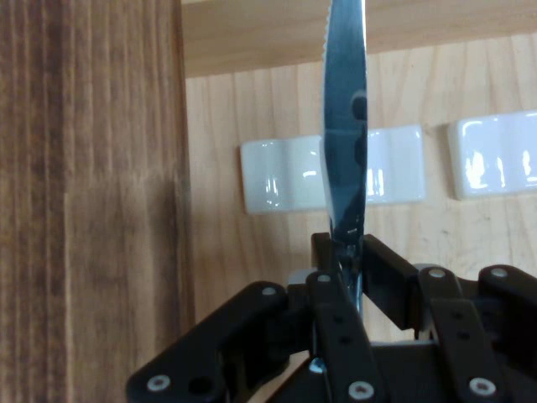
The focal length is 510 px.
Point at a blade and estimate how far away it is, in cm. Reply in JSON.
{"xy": [344, 146], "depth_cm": 17.2}
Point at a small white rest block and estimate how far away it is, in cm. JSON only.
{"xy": [492, 149], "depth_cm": 27.5}
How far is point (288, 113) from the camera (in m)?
0.311
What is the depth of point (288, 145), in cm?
28.9
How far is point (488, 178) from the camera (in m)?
0.276
